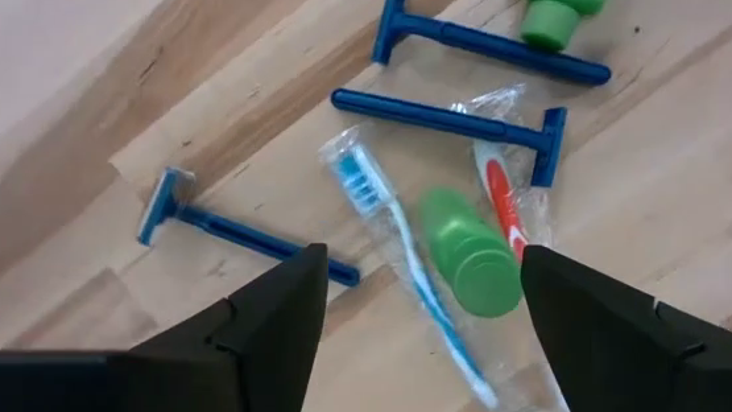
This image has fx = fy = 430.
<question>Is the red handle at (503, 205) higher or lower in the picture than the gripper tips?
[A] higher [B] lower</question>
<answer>[A]</answer>
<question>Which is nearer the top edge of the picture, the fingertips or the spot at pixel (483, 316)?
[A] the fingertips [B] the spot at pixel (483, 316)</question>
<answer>[A]</answer>
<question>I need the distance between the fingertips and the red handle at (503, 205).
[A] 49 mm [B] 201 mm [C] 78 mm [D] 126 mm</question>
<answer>[D]</answer>
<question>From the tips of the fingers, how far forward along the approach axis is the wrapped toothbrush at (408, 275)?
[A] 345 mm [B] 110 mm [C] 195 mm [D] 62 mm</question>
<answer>[B]</answer>
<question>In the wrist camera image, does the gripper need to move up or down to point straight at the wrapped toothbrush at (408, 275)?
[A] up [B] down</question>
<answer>[B]</answer>
